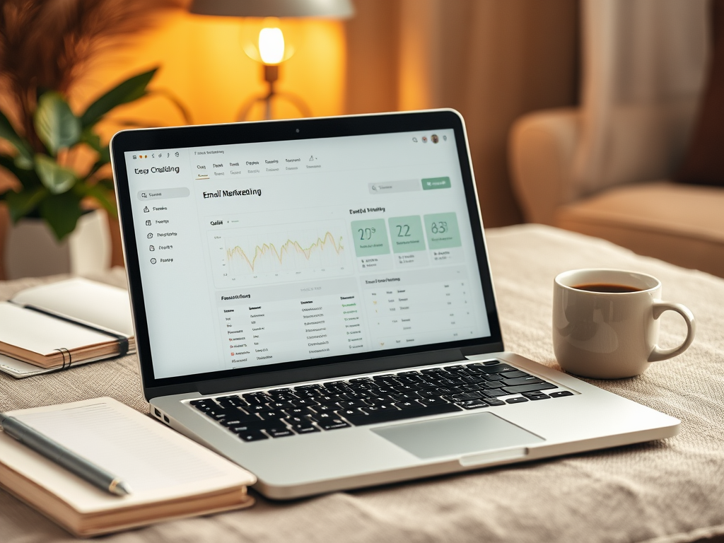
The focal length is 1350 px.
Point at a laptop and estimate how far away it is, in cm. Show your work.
Pixel: (336, 305)
Opposite edges: (115, 174), (671, 435)
Span in pixels = √((671 − 115)² + (435 − 174)²) = 614 px
Real span ≈ 40.7 cm
Depth = focal length × real span ÷ span in pixels = 1350 × 40.7 ÷ 614 = 89.5 cm
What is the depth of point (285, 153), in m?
0.93
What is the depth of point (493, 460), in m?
0.78
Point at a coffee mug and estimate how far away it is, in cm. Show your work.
Pixel: (611, 323)
Opposite edges: (553, 315), (693, 331)
Span in pixels = √((693 − 553)² + (331 − 315)²) = 141 px
Real span ≈ 9.6 cm
Depth = focal length × real span ÷ span in pixels = 1350 × 9.6 ÷ 141 = 91.9 cm
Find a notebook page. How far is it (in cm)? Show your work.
Pixel: (83, 303)
Opposite edges: (20, 292), (129, 312)
Span in pixels = √((129 − 20)² + (312 − 292)²) = 111 px
Real span ≈ 8.8 cm
Depth = focal length × real span ÷ span in pixels = 1350 × 8.8 ÷ 111 = 107.0 cm
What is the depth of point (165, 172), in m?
0.90
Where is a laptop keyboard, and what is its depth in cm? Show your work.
Pixel: (375, 398)
Opposite edges: (195, 407), (569, 392)
Span in pixels = √((569 − 195)² + (407 − 392)²) = 374 px
Real span ≈ 23.4 cm
Depth = focal length × real span ÷ span in pixels = 1350 × 23.4 ÷ 374 = 84.5 cm
